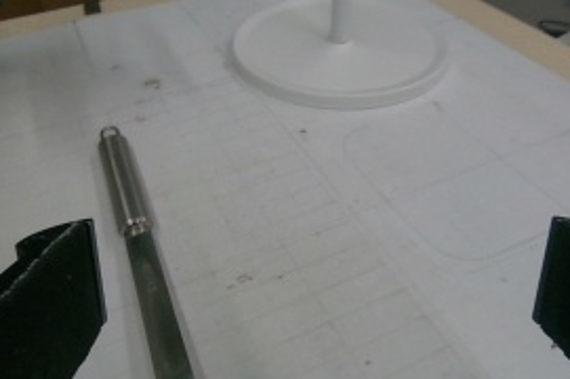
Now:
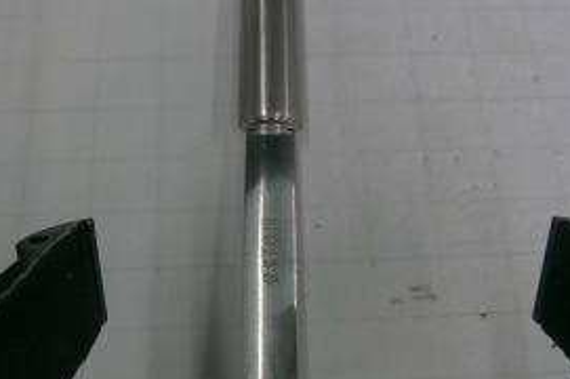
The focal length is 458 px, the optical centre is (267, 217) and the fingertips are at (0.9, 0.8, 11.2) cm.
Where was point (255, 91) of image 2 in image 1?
[122, 211]
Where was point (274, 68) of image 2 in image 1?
[128, 195]
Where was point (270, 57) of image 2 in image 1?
[125, 191]
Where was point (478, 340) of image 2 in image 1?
[281, 288]
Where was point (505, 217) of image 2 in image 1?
[277, 231]
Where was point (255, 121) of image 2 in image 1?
[127, 227]
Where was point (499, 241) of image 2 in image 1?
[277, 242]
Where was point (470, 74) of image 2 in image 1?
[238, 179]
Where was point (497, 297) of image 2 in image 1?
[284, 266]
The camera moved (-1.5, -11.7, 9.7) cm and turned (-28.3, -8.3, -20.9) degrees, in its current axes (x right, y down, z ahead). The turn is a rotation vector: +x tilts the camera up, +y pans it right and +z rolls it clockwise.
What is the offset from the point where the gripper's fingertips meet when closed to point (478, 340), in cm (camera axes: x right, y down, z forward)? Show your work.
Same point in image 1: (281, 288)
Lens distortion: small
Corrected for the turn = (281, 288) rotated by (28.3, 8.3, 20.9) degrees = (365, 73)
Shift in y = 73 − 340 = -267 px
Pixels from centre = 73 − 217 = -144 px
Depth = (focal length × move down − pixels from centre × move ahead) ÷ shift = (458 × (-11.7) − (-144) × 9.7) ÷ (-267) = (-5358.6 − (-1396.8)) ÷ (-267) = -3961.8 ÷ (-267) = 14.8 cm
Right of the camera = (x − centre x) × depth ÷ focal length = (478 − 267) × 14.8 ÷ 458 = 6.8 cm
Down from the camera = (y − centre y) × depth ÷ focal length = (340 − 217) × 14.8 ÷ 458 = 4.0 cm
From the fingertips = (right, down, depth) − fingertips = (6.8, 4.0, 14.8) − (0.9, 0.8, 11.2) = (5.9, 3.2, 3.6) cm
Between the fingers? no
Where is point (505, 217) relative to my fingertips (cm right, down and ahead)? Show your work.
Same point in image 1: (277, 231)
Lens distortion: small
Corrected for the turn = (277, 231) rotated by (28.3, 8.3, 20.9) degrees = (388, 9)
Shift in y = 9 − 217 = -208 px
Pixels from centre = 9 − 217 = -208 px
Depth = (focal length × move down − pixels from centre × move ahead) ÷ shift = (458 × (-11.7) − (-208) × 9.7) ÷ (-208) = (-5358.6 − (-2017.6)) ÷ (-208) = -3341 ÷ (-208) = 16.1 cm
Right of the camera = (x − centre x) × depth ÷ focal length = (505 − 267) × 16.1 ÷ 458 = 8.4 cm
Down from the camera = (y − centre y) × depth ÷ focal length = (217 − 217) × 16.1 ÷ 458 = 0.0 cm
From the fingertips = (right, down, depth) − fingertips = (8.4, 0.0, 16.1) − (0.9, 0.8, 11.2) = (7.5, -0.8, 4.9) cm
Between the fingers? no
